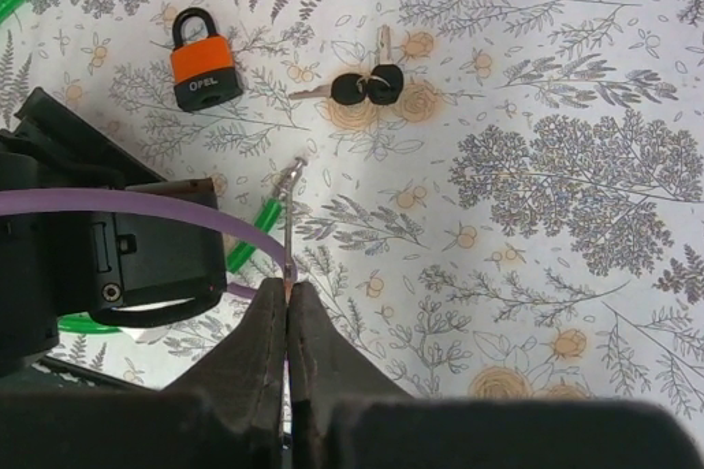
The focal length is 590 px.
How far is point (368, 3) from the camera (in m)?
0.41
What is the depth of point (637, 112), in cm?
37.7
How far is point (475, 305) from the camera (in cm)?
38.9
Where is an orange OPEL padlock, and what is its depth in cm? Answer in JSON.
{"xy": [208, 86], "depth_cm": 40.2}
